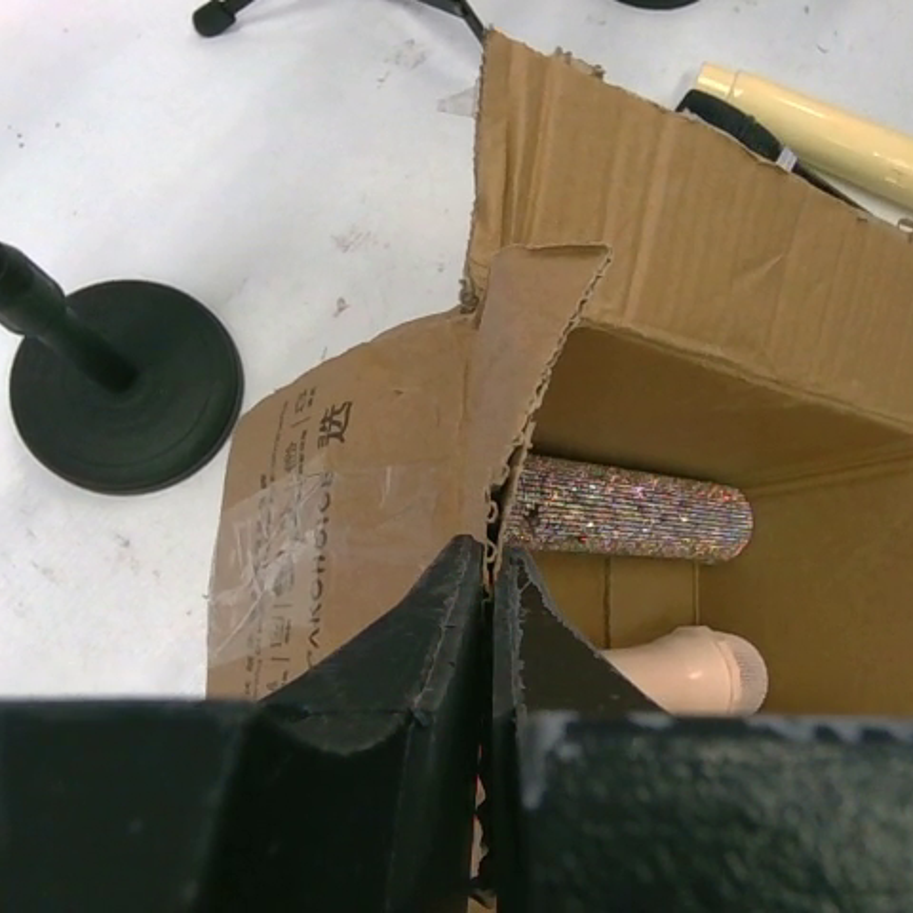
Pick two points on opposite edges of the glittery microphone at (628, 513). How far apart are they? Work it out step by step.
True size ≈ 3.6 cm
Edge pixels: (623, 553), (635, 472)
Apparent size = √((635 - 623)² + (553 - 472)²) = 82 px
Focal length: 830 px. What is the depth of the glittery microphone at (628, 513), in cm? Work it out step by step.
Distance from the camera = focal length · true size / apparent size = 830 · 3.6 / 82 = 36.4 cm
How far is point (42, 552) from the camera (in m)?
0.40
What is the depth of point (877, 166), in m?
0.46
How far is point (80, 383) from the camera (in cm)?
39.9
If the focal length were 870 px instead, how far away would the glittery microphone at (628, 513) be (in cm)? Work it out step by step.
Distance from the camera = focal length · true size / apparent size = 870 · 3.6 / 82 = 38.2 cm
